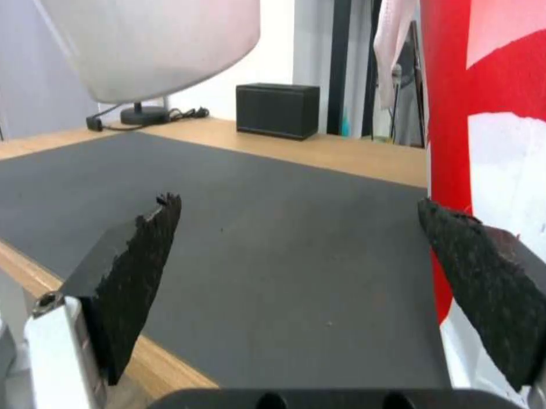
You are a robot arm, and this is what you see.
> What's the distance from my viewpoint to the spot at pixel column 363, row 42?
[A] 306.9 cm
[B] 200.9 cm
[C] 131.5 cm
[D] 468.8 cm
[C] 131.5 cm
> The spot at pixel column 329, row 304 and the spot at pixel column 27, row 145: which of them is farther from the lens?
[A] the spot at pixel column 27, row 145
[B] the spot at pixel column 329, row 304
[A] the spot at pixel column 27, row 145
> Pick the nearer of the spot at pixel column 502, row 269 and the spot at pixel column 300, row 83.
[A] the spot at pixel column 502, row 269
[B] the spot at pixel column 300, row 83
[A] the spot at pixel column 502, row 269
> Find the depth of the spot at pixel column 174, row 102.
[A] 109.1 cm
[B] 192.8 cm
[C] 340.7 cm
[A] 109.1 cm
> Tell me if the spot at pixel column 379, row 288 is nearer to the camera than 50 cm.
[A] Yes
[B] No
[A] Yes
